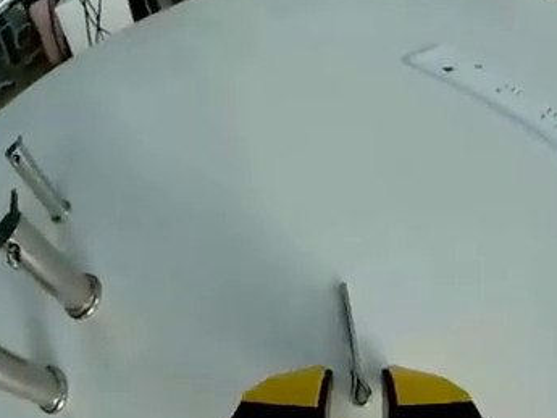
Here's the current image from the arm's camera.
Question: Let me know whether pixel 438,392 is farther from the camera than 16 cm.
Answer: No

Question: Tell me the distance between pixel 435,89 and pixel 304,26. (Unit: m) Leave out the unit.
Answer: 0.181

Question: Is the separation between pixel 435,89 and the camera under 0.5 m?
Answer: Yes

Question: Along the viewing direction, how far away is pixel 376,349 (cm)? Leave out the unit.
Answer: 12.5

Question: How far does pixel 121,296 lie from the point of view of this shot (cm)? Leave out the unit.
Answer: 16.1

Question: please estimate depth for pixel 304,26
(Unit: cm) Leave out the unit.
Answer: 34.1

